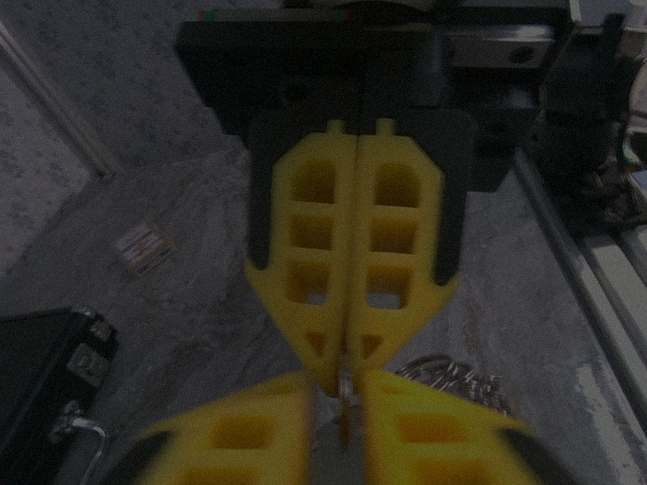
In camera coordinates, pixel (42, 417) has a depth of 321 millimetres.
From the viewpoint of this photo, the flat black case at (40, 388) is 326 millimetres away.
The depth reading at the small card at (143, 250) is 502 millimetres.
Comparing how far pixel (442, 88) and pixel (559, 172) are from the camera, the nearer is pixel (442, 88).
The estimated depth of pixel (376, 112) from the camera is 92 millimetres.
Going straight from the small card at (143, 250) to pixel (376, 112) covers 480 millimetres.
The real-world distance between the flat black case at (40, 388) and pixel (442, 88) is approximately 388 millimetres.
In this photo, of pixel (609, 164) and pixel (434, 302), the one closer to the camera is pixel (434, 302).
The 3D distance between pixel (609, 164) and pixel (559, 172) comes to 47 millimetres.
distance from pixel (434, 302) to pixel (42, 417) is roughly 370 millimetres
